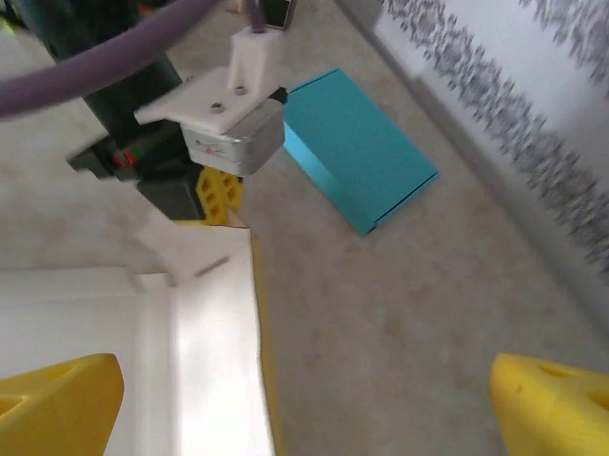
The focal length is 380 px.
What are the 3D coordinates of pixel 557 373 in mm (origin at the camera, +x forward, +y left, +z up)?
(79, -54, -30)

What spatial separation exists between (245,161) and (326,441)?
0.282 metres

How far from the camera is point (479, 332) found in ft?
1.427

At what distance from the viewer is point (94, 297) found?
0.339 meters

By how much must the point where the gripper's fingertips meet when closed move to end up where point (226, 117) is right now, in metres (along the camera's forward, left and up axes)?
(0.087, 0.038, 0.091)

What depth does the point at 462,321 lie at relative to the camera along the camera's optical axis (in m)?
0.435

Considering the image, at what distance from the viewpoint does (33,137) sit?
0.383m

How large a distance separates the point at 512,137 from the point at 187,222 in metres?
0.449

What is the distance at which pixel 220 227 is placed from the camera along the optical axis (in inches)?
10.99

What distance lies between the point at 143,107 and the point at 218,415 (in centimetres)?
22.8

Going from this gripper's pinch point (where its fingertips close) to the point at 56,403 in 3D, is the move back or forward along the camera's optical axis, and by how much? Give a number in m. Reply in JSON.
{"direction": "back", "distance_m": 0.023}

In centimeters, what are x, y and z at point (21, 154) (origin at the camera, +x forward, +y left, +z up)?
(37.3, 28.5, 7.8)

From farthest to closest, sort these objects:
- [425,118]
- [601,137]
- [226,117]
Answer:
[425,118], [601,137], [226,117]

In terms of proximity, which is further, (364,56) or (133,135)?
(364,56)

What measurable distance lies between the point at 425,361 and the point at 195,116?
1.139ft

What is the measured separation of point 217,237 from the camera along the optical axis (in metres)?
0.298

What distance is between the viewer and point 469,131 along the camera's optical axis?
1.801ft

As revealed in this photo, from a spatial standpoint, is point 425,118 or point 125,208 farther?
point 425,118

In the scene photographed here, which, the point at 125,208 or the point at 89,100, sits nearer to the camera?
the point at 89,100

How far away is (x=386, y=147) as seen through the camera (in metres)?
0.470

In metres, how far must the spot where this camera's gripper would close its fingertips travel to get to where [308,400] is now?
0.290

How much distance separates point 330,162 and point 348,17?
1.082ft

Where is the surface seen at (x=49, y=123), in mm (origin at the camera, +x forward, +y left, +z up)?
(394, 271, 116)

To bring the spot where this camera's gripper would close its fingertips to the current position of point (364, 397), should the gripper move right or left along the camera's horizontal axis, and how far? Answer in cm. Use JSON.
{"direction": "right", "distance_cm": 5.9}

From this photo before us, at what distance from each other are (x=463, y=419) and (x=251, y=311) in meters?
0.272

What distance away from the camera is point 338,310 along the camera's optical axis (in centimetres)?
39.9

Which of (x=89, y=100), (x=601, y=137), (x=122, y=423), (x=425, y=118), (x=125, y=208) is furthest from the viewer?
(x=425, y=118)
